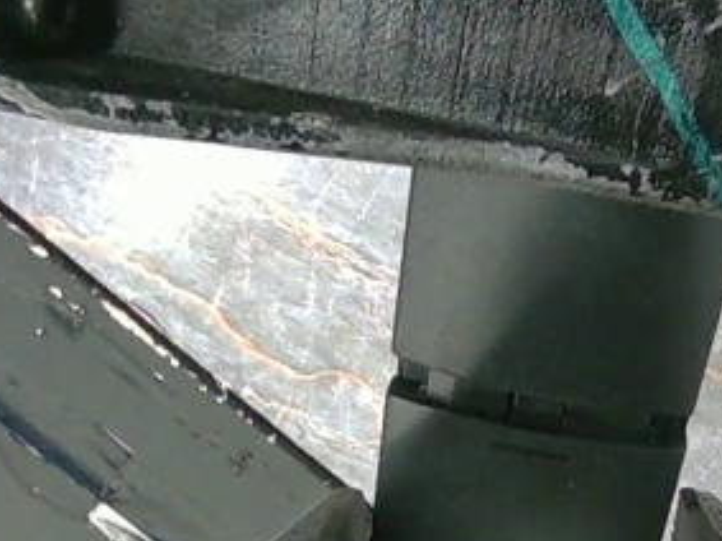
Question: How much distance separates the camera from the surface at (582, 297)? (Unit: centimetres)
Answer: ~11.1 centimetres.

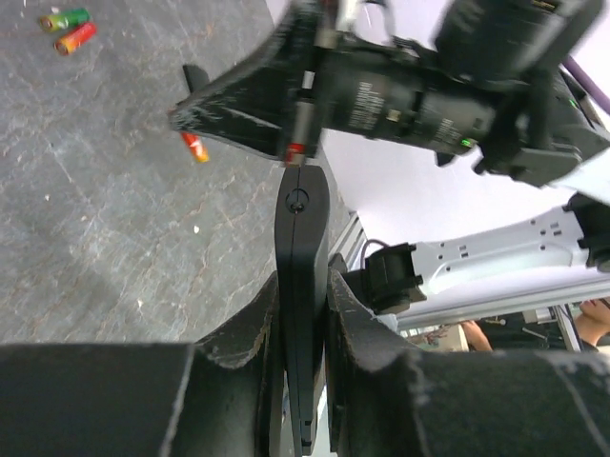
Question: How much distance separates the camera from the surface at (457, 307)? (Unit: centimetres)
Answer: ~86.6 centimetres.

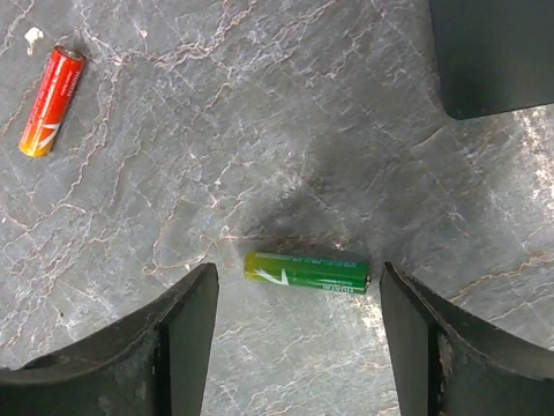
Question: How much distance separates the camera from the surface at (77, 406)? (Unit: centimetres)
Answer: ~5.8 centimetres.

